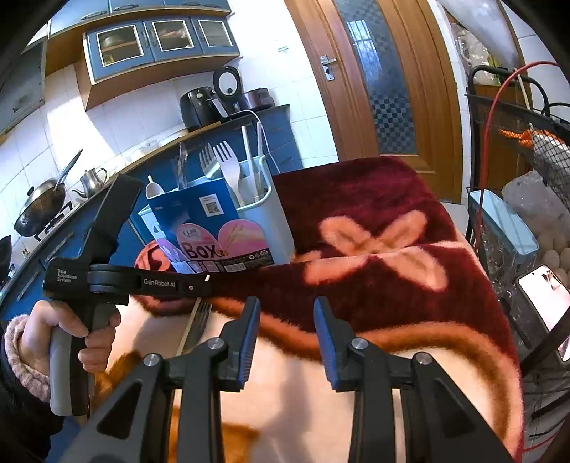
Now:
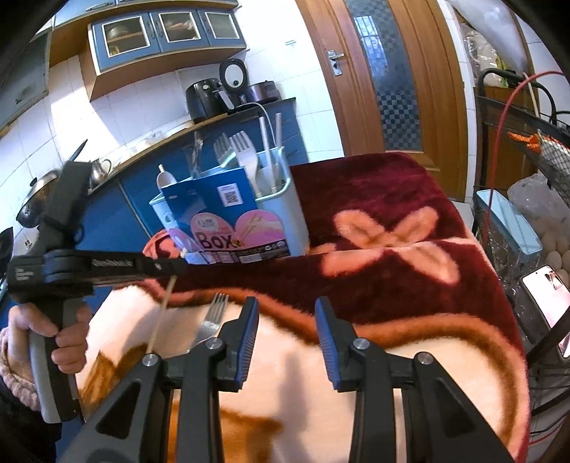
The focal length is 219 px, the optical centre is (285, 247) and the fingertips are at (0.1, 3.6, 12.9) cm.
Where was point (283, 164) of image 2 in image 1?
[264, 173]
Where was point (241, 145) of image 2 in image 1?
[224, 154]
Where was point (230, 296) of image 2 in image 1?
[213, 305]
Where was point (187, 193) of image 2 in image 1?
[171, 204]
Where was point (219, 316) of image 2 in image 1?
[203, 326]
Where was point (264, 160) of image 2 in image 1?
[246, 169]
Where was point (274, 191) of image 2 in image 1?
[256, 200]
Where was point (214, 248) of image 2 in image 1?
[200, 257]
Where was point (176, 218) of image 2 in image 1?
[163, 228]
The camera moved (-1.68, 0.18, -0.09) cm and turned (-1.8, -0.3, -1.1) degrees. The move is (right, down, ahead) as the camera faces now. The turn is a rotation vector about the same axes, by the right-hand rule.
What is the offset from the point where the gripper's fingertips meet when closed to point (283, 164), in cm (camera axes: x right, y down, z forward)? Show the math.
In image 1: (264, 173)
Lens distortion: small
Corrected for the turn = (264, 173) rotated by (1.8, 0.3, 1.1) degrees = (266, 165)
Parallax in x = 266 - 283 = -17 px
Pixels from centre = 266 - 285 = -19 px
Depth = (focal length × move right - pixels from centre × move ahead) / parallax = (219 × (-1.68) - (-19) × (-0.09)) / (-17) = (-367.92 - 1.71) / (-17) = -369.63 / (-17) = 21.7 cm
Right of the camera ≈ -0.3 cm
Down from the camera ≈ -8.7 cm
Offset = (right, down, depth) - fingertips = (-0.3, -8.7, 21.7) - (0.1, 3.6, 12.9) = (-0.4, -12.3, 8.8) cm
Is that point where the fingertips would close? no
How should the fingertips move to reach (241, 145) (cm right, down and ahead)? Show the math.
In image 1: (224, 154)
Lens distortion: too large to triangulate
Depth by eye ≈ 24.1 cm
Right of the camera ≈ -5.3 cm
Down from the camera ≈ -12.4 cm
Offset = (right, down, depth) - fingertips = (-5.3, -12.4, 24.1) - (0.1, 3.6, 12.9) = (-5.4, -16.0, 11.2) cm
Is that point where the fingertips would close? no
